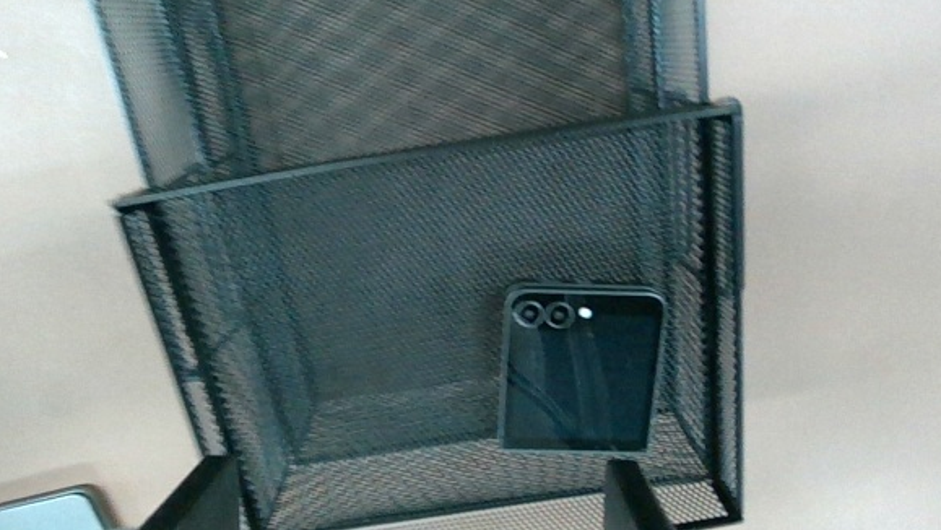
To pick up the small black flip phone, how wide is it across? Report lengths in cm. A rough figure will do.
7 cm
How far is the small black flip phone from where the picture was taken? Report lengths in cm. A rough figure will do.
29 cm
